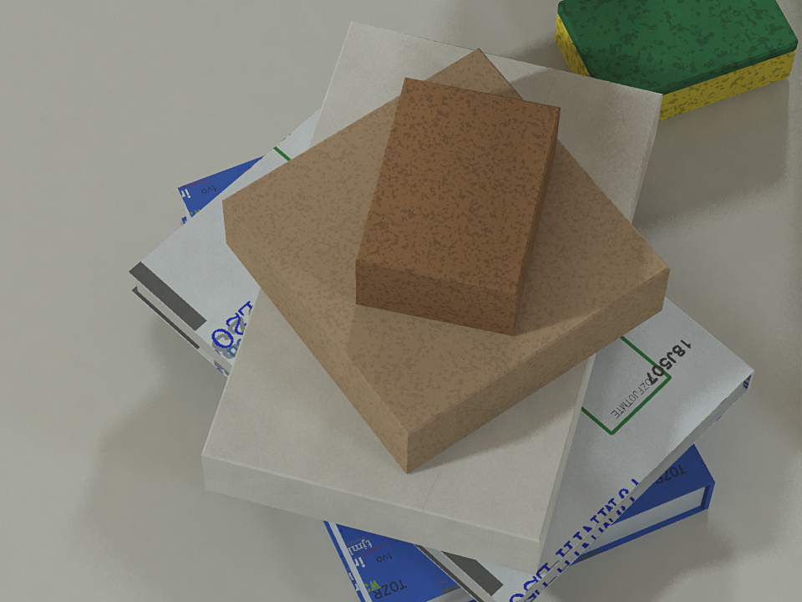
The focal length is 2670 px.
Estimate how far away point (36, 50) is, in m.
1.12
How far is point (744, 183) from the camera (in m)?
1.10
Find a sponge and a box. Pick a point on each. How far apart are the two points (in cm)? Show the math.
Sponge: at (677, 47), depth ≈ 109.6 cm
Box: at (457, 206), depth ≈ 93.1 cm
Difference in the image plane ≈ 11.8 cm
Depth difference = 109.6 − 93.1 = 16.5 cm
Straight-line distance = √(difference in the image plane² + depth difference²) = √(11.8² + 16.5²) = 20.3 cm
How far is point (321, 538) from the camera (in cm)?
101.9
